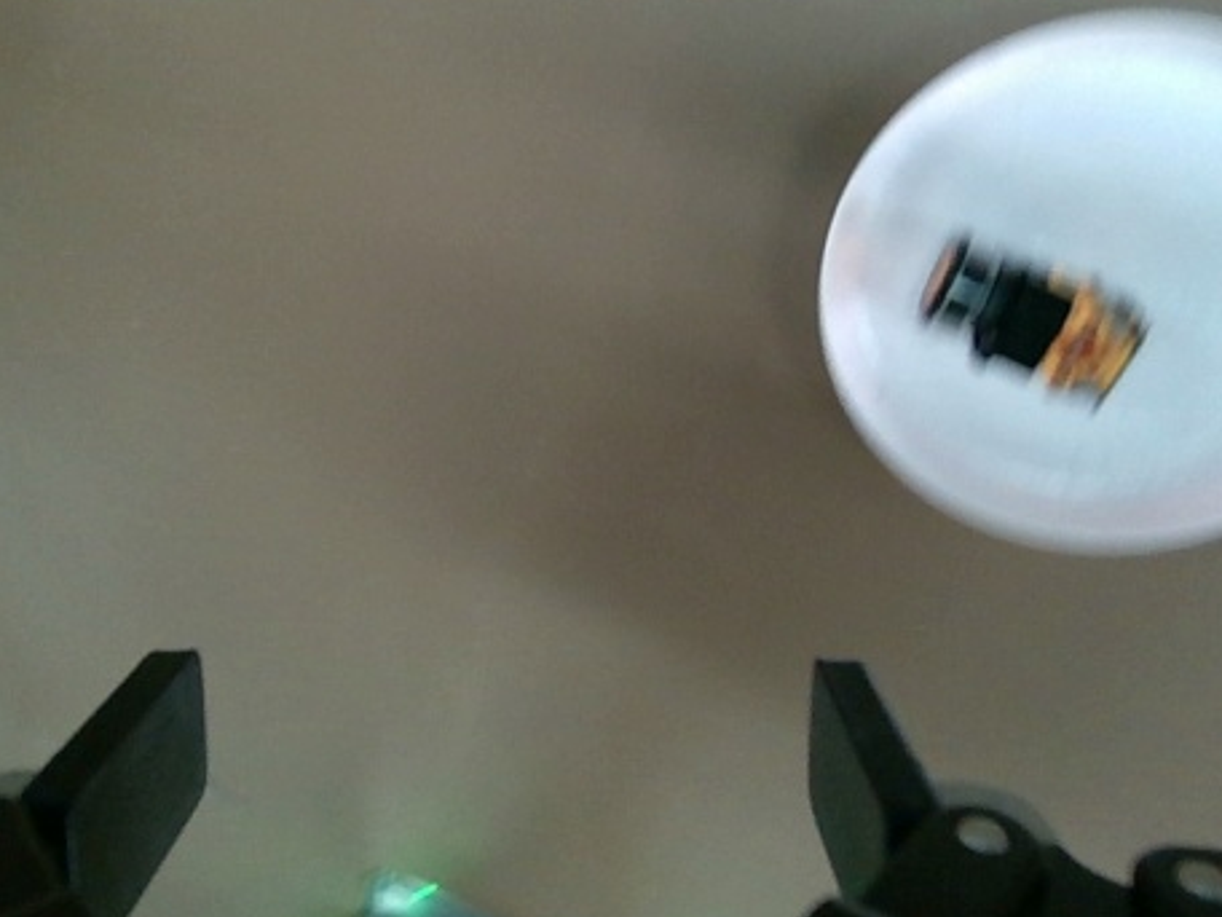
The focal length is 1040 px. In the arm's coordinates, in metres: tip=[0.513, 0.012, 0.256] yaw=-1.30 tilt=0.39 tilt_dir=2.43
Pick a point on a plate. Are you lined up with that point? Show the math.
Plate: pixel (1183, 215)
Spot straight below the gripper: (770, 254)
Gap right in the picture ≈ 0.136 m
Gap up in the picture ≈ 0.027 m
Picture right, in the arm's axes = (cos(yaw), sin(yaw)) = (cos(-1.30), sin(-1.30)) = (0.267, -0.964)
Picture up, in the arm's axes = (-sin(yaw), cos(yaw)) = (0.964, 0.267)
Move = gap right × picture right + gap up × picture up = 0.136 × (0.267, -0.964) + 0.027 × (0.964, 0.267) = (0.062, -0.124) m
Target = tip + move = (0.513, 0.012) + (0.062, -0.124) = (0.575, -0.112) m
Length of the move = √(0.062² + (-0.124)²) = 0.139 m
Lined up (within 0.02 m)? 0.139 ≥ 0.02, so no
